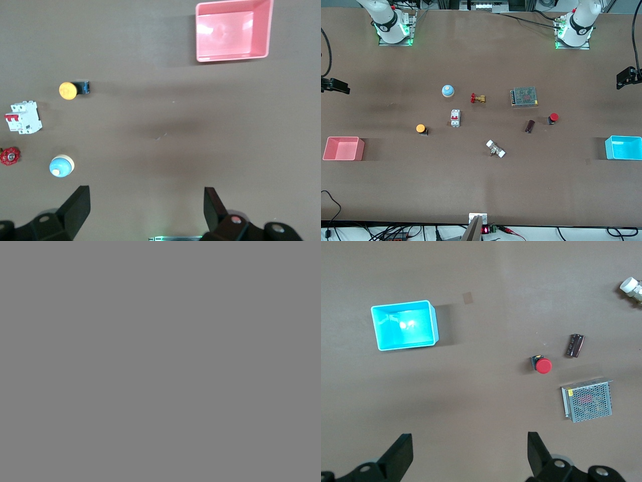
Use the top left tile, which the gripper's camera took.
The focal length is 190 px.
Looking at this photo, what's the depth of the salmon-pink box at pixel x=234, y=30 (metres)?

0.44 m from the camera.

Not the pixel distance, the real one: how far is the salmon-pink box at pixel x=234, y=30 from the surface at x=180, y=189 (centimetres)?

Roughly 45 cm.

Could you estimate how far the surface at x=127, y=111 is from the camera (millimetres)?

The camera is 514 mm from the surface at x=127, y=111.

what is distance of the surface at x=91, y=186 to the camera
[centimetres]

The camera is 59 cm from the surface at x=91, y=186.

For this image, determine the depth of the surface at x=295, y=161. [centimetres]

Its depth is about 54 cm.

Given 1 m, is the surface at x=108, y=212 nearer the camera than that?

Yes

